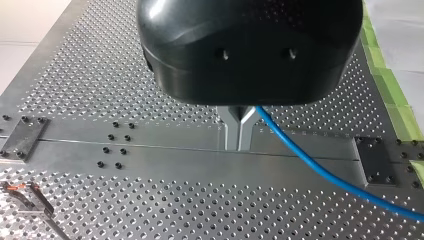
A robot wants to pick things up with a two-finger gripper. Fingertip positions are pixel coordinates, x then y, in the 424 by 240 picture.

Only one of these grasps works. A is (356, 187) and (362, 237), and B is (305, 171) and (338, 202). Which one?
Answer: A

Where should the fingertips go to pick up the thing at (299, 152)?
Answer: [[310, 200], [331, 172]]

